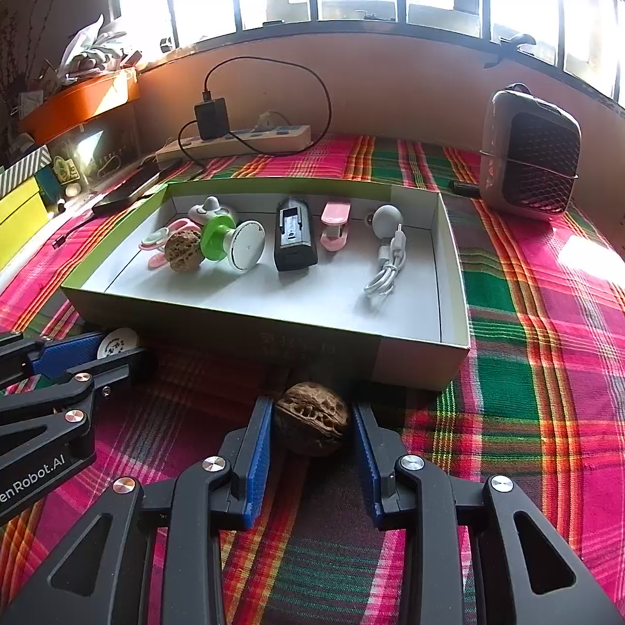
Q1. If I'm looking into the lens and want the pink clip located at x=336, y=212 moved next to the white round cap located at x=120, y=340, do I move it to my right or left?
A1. Right

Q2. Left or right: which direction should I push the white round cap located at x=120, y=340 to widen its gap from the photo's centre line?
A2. Left

